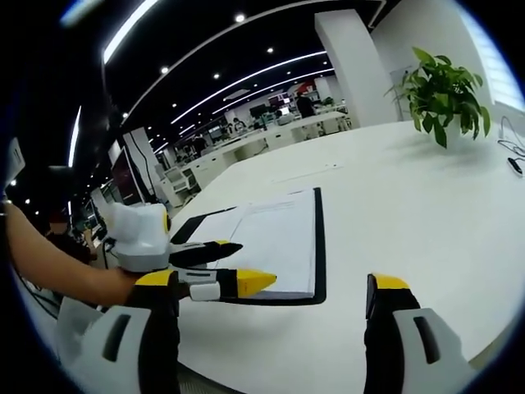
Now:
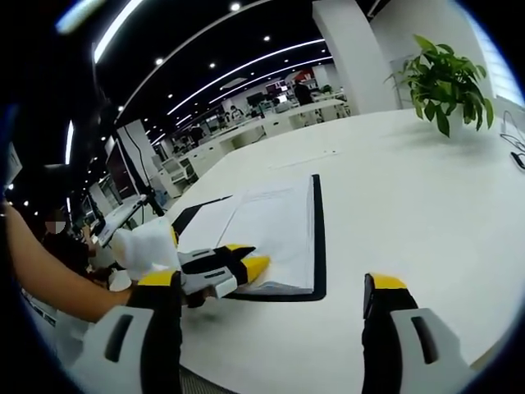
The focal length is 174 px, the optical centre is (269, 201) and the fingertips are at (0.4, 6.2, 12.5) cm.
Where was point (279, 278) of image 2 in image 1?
[281, 285]
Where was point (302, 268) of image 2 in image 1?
[303, 275]
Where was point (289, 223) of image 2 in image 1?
[291, 234]
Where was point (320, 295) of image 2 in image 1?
[320, 298]
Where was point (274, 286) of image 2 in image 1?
[276, 291]
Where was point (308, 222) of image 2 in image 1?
[309, 232]
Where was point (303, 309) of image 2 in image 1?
[305, 311]
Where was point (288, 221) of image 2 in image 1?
[290, 232]
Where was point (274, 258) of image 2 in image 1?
[277, 267]
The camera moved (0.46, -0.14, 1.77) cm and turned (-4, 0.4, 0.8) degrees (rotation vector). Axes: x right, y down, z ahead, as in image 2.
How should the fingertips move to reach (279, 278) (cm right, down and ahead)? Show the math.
Same point in image 1: (281, 285)
Lens distortion: small
Without the rotation = (281, 285) rotated by (4, -0.4, -0.8) degrees = (280, 270)
Shift in y = 270 - 278 = -8 px, too small to triangulate
Depth ≈ 20.9 cm
Right of the camera ≈ 1.3 cm
Down from the camera ≈ 10.0 cm
Offset = (right, down, depth) - fingertips = (1.3, 10.0, 20.9) - (0.4, 6.2, 12.5) = (0.9, 3.8, 8.4) cm
Between the fingers? no
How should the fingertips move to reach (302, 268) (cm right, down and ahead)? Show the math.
Same point in image 1: (303, 275)
Lens distortion: small
Without the rotation = (303, 275) rotated by (4, -0.4, -0.8) degrees = (302, 261)
Shift in y = 261 - 268 = -7 px, too small to triangulate
Depth ≈ 21.0 cm
Right of the camera ≈ 4.3 cm
Down from the camera ≈ 8.6 cm
Offset = (right, down, depth) - fingertips = (4.3, 8.6, 21.0) - (0.4, 6.2, 12.5) = (3.9, 2.4, 8.5) cm
Between the fingers? no
